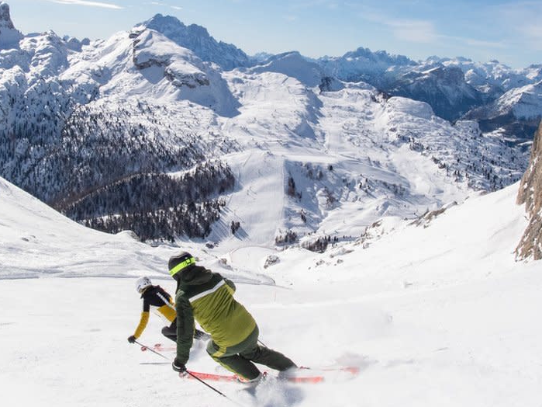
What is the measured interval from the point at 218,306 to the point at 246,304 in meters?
12.1

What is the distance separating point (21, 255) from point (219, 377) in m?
21.5

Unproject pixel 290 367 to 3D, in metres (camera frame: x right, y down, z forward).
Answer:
(0.34, 3.07, 9.05)

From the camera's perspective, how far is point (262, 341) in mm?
11797

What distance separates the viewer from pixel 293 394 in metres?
8.34

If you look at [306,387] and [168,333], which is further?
[168,333]

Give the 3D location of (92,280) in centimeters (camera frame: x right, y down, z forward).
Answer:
(-893, 382, 2333)

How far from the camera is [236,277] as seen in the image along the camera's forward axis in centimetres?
3155

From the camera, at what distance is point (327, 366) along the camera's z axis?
9.38 m

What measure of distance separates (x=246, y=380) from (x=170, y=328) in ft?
11.2

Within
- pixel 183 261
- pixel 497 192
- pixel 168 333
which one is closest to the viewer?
pixel 183 261

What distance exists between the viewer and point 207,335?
39.1 feet

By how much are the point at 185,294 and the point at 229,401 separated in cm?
202

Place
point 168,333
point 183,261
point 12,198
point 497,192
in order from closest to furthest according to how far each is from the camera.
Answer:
point 183,261
point 168,333
point 12,198
point 497,192

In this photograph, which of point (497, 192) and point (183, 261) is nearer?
point (183, 261)

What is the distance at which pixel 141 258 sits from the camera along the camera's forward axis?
30331 mm

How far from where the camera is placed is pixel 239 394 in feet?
28.2

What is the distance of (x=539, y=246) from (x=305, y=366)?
1373 inches

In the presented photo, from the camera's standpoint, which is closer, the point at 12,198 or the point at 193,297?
the point at 193,297

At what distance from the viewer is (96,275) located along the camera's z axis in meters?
24.6

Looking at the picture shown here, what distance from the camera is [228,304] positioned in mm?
8519

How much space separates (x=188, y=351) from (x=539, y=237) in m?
38.0

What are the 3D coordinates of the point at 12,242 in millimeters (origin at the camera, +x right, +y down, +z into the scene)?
(-16255, 2469, 28864)
